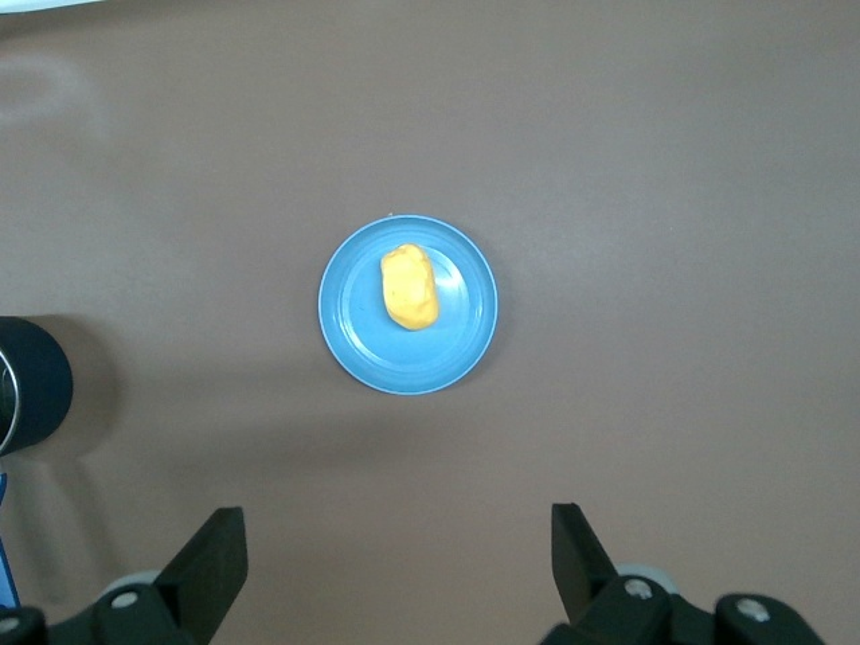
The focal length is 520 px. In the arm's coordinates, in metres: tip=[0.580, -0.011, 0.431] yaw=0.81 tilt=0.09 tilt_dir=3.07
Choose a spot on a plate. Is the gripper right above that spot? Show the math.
Plate: pixel (450, 352)
Going straight down, the gripper lands at: (443, 360)
Gap right in the image ≈ 0.009 m
Gap up in the image ≈ 0.009 m
Image right, in the arm's axes = (cos(yaw), sin(yaw)) = (cos(0.81), sin(0.81)) = (0.689, 0.724)
Image up, in the arm's axes = (-sin(yaw), cos(yaw)) = (-0.724, 0.689)
Move = gap right × image right + gap up × image up = 0.009 × (0.689, 0.724) + 0.009 × (-0.724, 0.689) = (0.000, 0.013) m
Target = tip + move = (0.580, -0.011) + (0.000, 0.013) = (0.580, 0.002) m
Length of the move = √(0.000² + 0.013²) = 0.013 m
Lined up (within 0.02 m)? 0.013 < 0.02, so yes
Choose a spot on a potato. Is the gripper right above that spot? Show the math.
Potato: pixel (411, 286)
Going straight down, the gripper lands at: (443, 360)
Gap right in the image ≈ -0.030 m
Gap up in the image ≈ 0.083 m
Image right, in the arm's axes = (cos(yaw), sin(yaw)) = (cos(0.81), sin(0.81)) = (0.689, 0.724)
Image up, in the arm's axes = (-sin(yaw), cos(yaw)) = (-0.724, 0.689)
Move = gap right × image right + gap up × image up = -0.030 × (0.689, 0.724) + 0.083 × (-0.724, 0.689) = (-0.081, 0.035) m
Target = tip + move = (0.580, -0.011) + (-0.081, 0.035) = (0.499, 0.024) m
Length of the move = √((-0.081)² + 0.035²) = 0.088 m
Lined up (within 0.02 m)? 0.088 ≥ 0.02, so no
